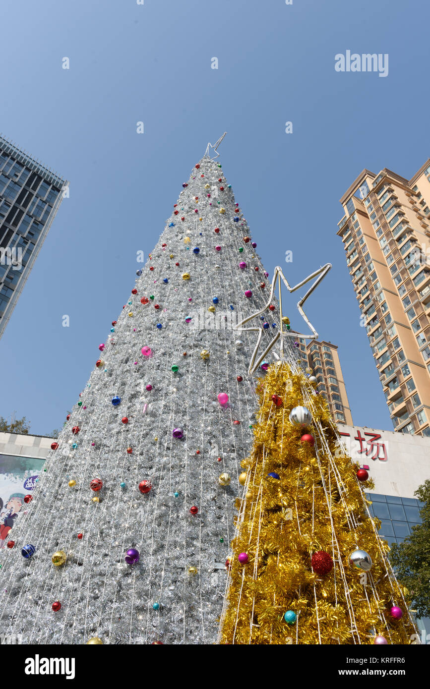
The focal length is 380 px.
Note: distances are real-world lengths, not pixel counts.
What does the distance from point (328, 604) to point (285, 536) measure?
42 centimetres

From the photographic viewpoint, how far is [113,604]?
3.31 metres

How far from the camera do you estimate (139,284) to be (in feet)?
21.9

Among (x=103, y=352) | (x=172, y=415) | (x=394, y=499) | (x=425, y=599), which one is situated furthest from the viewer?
(x=394, y=499)

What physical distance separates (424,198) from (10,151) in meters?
46.7

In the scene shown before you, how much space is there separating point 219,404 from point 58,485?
6.92 feet

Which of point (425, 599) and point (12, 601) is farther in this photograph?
point (425, 599)

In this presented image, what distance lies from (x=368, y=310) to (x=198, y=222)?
103 feet

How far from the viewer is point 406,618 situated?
2.32 m

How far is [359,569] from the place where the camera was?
2.24 m

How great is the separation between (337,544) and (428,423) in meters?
28.4

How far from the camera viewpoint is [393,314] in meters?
32.0

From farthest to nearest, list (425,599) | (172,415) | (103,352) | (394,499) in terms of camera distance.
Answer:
(394,499), (425,599), (103,352), (172,415)

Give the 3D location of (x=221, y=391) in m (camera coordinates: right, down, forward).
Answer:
(0.09, 0.61, 4.87)

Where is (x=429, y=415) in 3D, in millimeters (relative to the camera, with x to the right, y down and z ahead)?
(15264, 5035, 26859)

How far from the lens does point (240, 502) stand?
305cm

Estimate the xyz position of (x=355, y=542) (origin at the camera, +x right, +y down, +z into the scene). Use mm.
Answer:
(868, 1223, 2332)

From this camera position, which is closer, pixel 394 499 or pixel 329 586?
pixel 329 586

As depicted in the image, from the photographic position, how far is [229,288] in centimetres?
618

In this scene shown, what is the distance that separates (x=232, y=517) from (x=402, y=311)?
33238 millimetres

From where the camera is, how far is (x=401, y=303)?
33.0m

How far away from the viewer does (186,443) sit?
434 cm

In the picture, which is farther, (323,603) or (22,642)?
(22,642)
